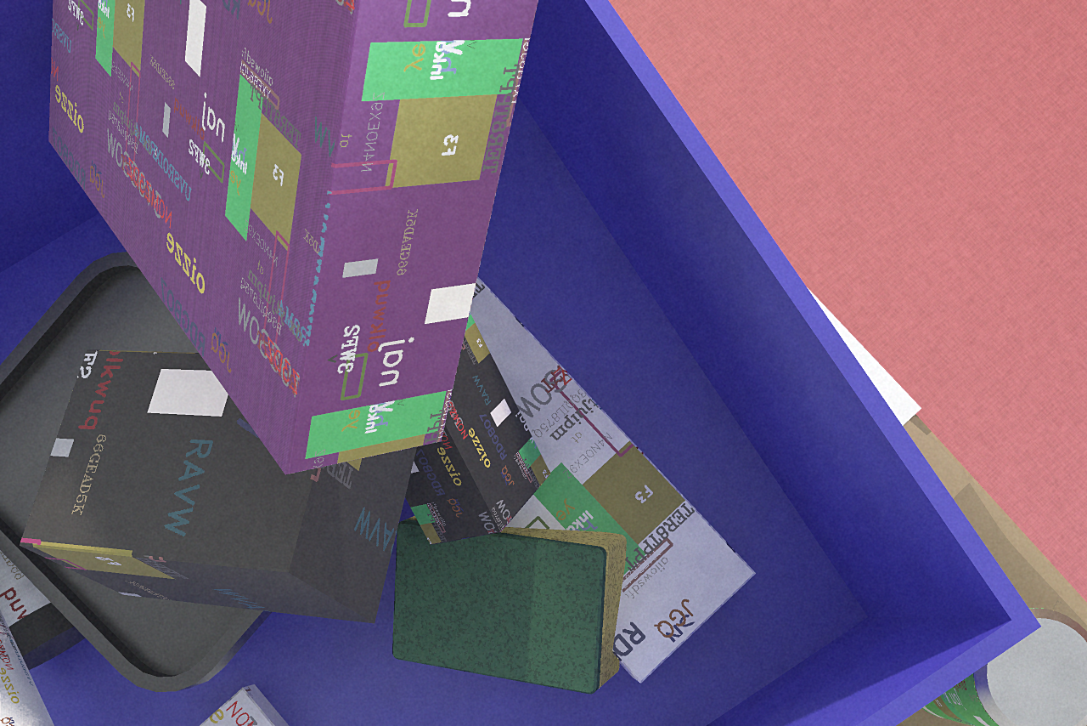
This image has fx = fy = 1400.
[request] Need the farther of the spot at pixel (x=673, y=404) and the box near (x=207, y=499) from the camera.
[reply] the spot at pixel (x=673, y=404)
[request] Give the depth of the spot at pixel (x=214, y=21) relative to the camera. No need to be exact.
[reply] about 413 millimetres
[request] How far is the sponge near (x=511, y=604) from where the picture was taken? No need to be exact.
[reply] about 621 millimetres
